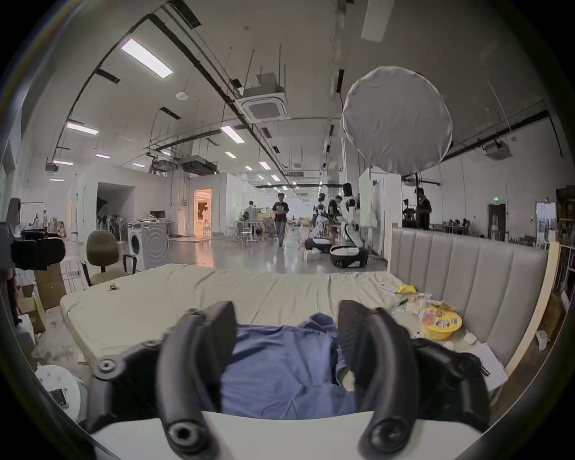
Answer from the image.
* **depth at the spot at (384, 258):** 130 in
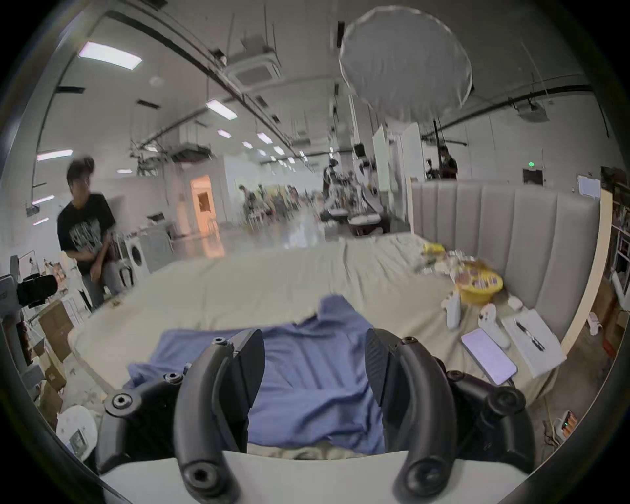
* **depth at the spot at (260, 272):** 35 in
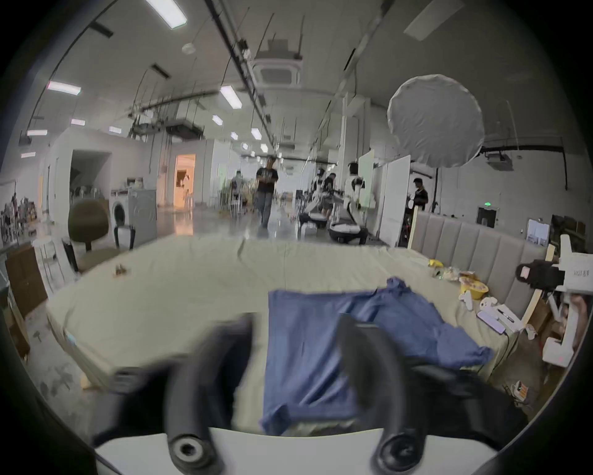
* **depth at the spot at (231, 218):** 195 in
